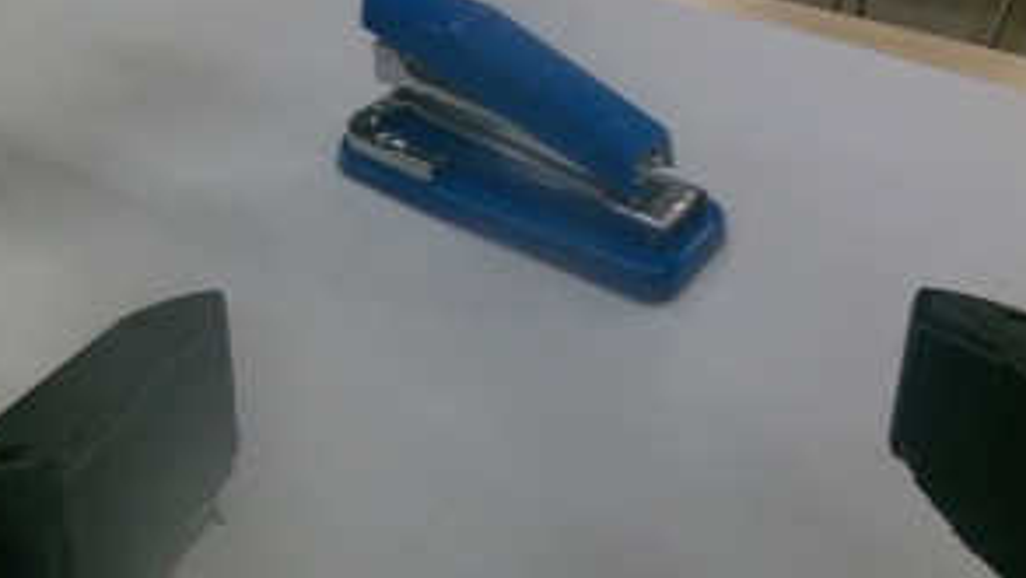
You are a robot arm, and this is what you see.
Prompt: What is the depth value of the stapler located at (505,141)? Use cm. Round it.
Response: About 24 centimeters.

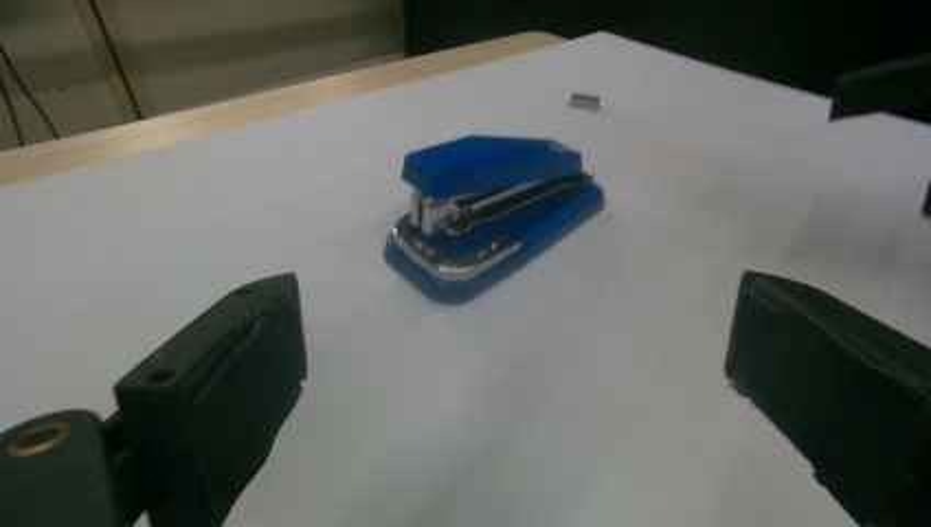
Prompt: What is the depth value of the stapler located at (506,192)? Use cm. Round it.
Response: About 25 centimeters.

